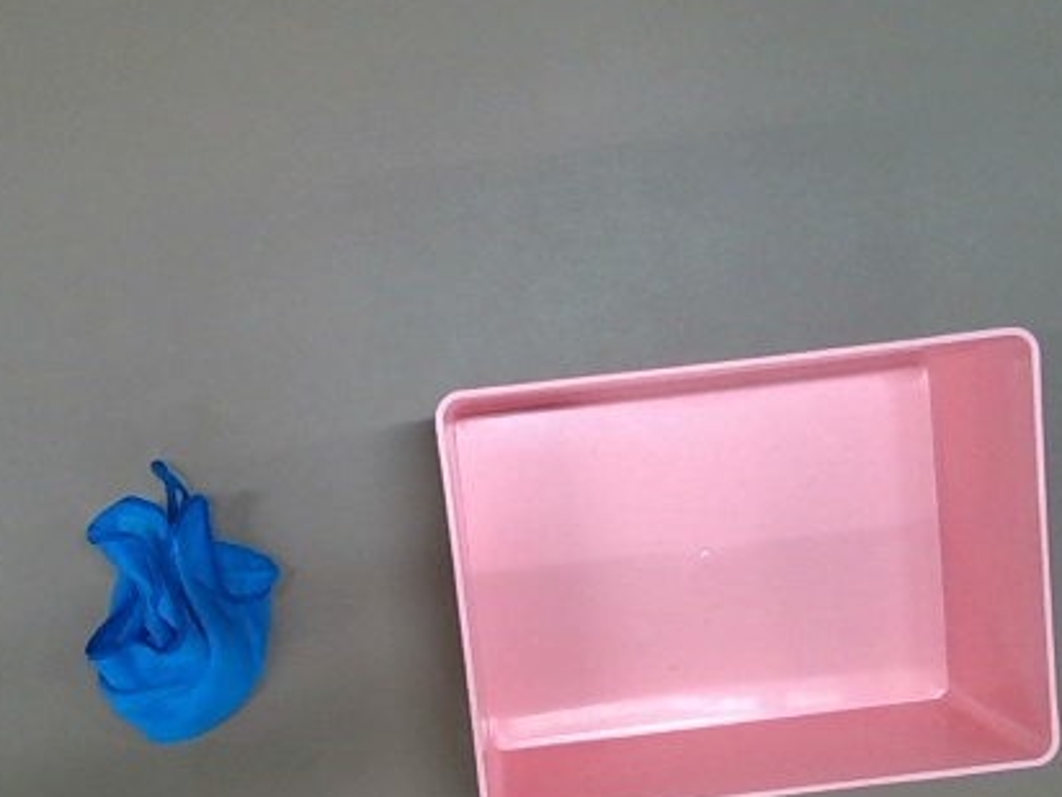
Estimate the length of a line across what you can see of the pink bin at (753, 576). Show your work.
Real span ≈ 33.2 cm
Opposite edges: (463, 612), (1045, 546)
Span in the image = √((1045 - 463)² + (612 - 546)²) = 586 px
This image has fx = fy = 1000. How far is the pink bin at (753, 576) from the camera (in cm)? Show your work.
Depth = focal length · real span / span in the image = 1000 · 33.2 / 586 = 56.7 cm
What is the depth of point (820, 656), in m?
0.631
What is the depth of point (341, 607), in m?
0.629
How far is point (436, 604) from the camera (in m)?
0.628
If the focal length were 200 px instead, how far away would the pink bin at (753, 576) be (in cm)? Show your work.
Depth = focal length · real span / span in the image = 200 · 33.2 / 586 = 11.3 cm
